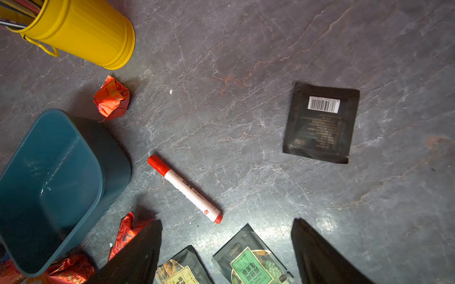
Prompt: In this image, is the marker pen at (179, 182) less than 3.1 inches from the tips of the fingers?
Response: No.

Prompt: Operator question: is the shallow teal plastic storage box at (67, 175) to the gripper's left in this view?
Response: Yes.

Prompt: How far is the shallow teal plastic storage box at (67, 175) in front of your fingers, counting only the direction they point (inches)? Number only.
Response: 7.4

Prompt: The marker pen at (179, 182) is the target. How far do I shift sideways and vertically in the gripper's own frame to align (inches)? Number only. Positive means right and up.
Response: -2.8, -3.0

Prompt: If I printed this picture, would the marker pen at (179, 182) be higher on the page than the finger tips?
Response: Yes.

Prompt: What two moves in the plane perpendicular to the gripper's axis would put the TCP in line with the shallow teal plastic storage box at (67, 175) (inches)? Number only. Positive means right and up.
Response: -12.4, -4.4

